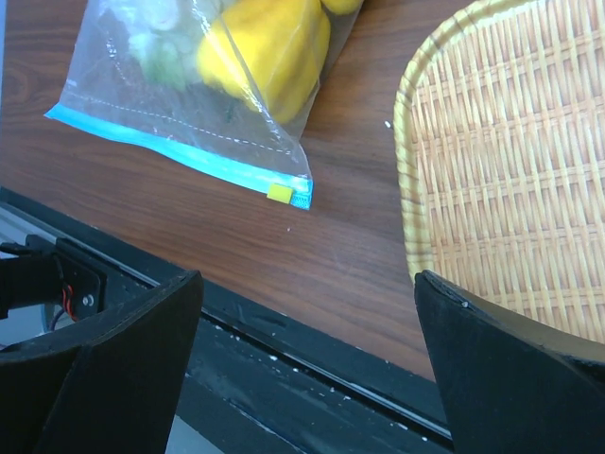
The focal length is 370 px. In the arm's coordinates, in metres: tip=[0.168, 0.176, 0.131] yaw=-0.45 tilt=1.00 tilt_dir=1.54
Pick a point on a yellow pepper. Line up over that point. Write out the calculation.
Yellow pepper: pixel (280, 37)
Where the gripper would land: (406, 258)
Error right in the picture ≈ -0.056 m
Error up in the picture ≈ 0.137 m
Picture right, in the arm's axes = (cos(yaw), sin(yaw)) = (cos(-0.45), sin(-0.45)) = (0.900, -0.435)
Picture up, in the arm's axes = (-sin(yaw), cos(yaw)) = (0.435, 0.900)
Move = error right · picture right + error up · picture up = -0.056 · (0.900, -0.435) + 0.137 · (0.435, 0.900) = (0.009, 0.148) m
Goal = tip + move = (0.168, 0.176) + (0.009, 0.148) = (0.177, 0.324) m
Distance to move = √(0.009² + 0.148²) = 0.148 m
Lined up already (within 0.02 m)? 0.148 ≥ 0.02, so no
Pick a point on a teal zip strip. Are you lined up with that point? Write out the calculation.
Teal zip strip: pixel (257, 179)
Where the gripper would land: (406, 258)
Error right in the picture ≈ -0.055 m
Error up in the picture ≈ 0.047 m
Picture right, in the arm's axes = (cos(yaw), sin(yaw)) = (cos(-0.45), sin(-0.45)) = (0.900, -0.435)
Picture up, in the arm's axes = (-sin(yaw), cos(yaw)) = (0.435, 0.900)
Move = error right · picture right + error up · picture up = -0.055 · (0.900, -0.435) + 0.047 · (0.435, 0.900) = (-0.029, 0.066) m
Goal = tip + move = (0.168, 0.176) + (-0.029, 0.066) = (0.139, 0.242) m
Distance to move = √((-0.029)² + 0.066²) = 0.072 m
Lined up (within 0.02 m)? 0.072 ≥ 0.02, so no
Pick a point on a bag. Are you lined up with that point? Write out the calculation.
Bag: pixel (204, 82)
Where the gripper would land: (406, 258)
Error right in the picture ≈ -0.076 m
Error up in the picture ≈ 0.100 m
Picture right, in the arm's axes = (cos(yaw), sin(yaw)) = (cos(-0.45), sin(-0.45)) = (0.900, -0.435)
Picture up, in the arm's axes = (-sin(yaw), cos(yaw)) = (0.435, 0.900)
Move = error right · picture right + error up · picture up = -0.076 · (0.900, -0.435) + 0.100 · (0.435, 0.900) = (-0.025, 0.123) m
Goal = tip + move = (0.168, 0.176) + (-0.025, 0.123) = (0.143, 0.299) m
Distance to move = √((-0.025)² + 0.123²) = 0.126 m
Lined up (within 0.02 m)? 0.126 ≥ 0.02, so no
